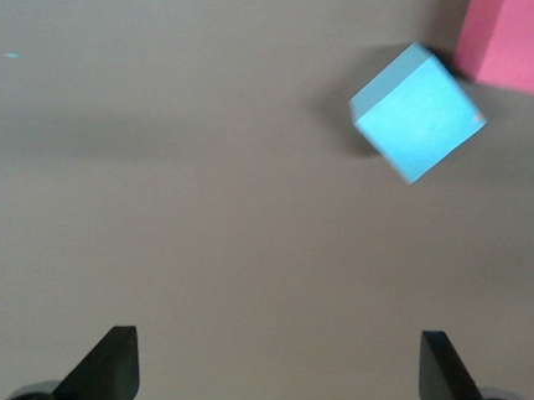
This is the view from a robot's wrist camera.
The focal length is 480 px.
(1) If the image were rotated by 180 degrees, would the deep pink block at pixel (527, 34) lie to the left or right of the light blue matte cube at pixel (414, 114)?
Solution: left
(2) Splitting the picture with one vertical line so the light blue matte cube at pixel (414, 114) and the deep pink block at pixel (527, 34) land on different sides, which side gets the deep pink block at pixel (527, 34): right or left?
Solution: right
